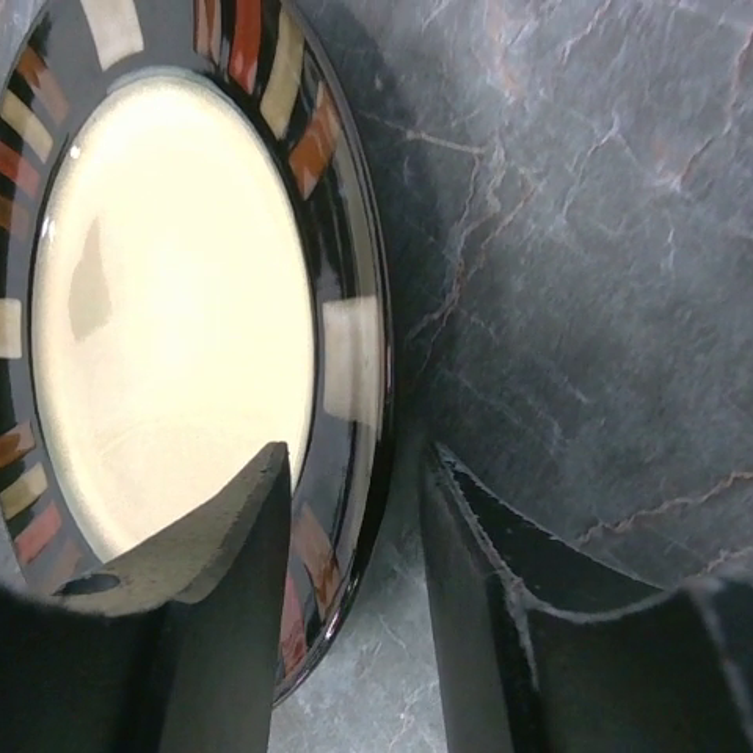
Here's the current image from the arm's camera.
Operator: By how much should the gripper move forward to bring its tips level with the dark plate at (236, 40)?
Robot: Roughly 8.3cm.
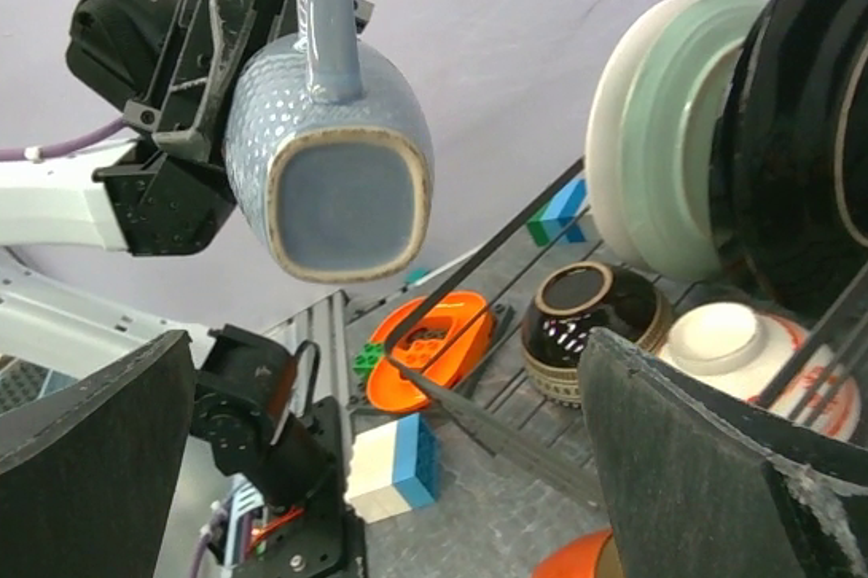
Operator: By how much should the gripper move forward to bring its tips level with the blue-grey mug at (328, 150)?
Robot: Roughly 4.5cm.
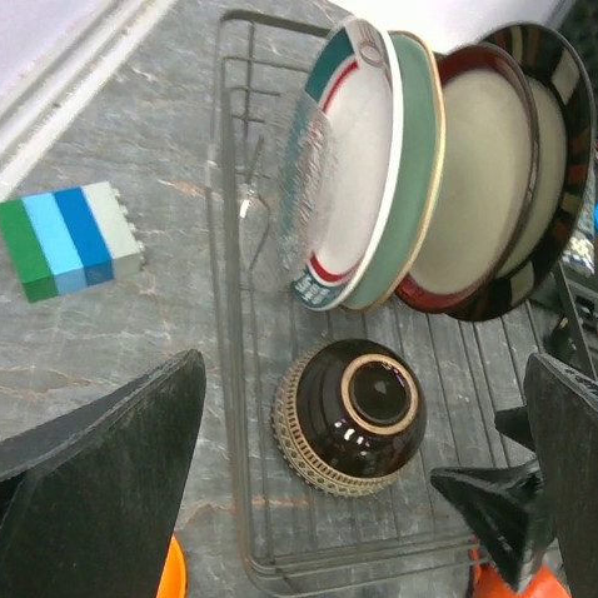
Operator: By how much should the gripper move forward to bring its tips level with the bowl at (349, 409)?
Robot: Roughly 8.0cm.
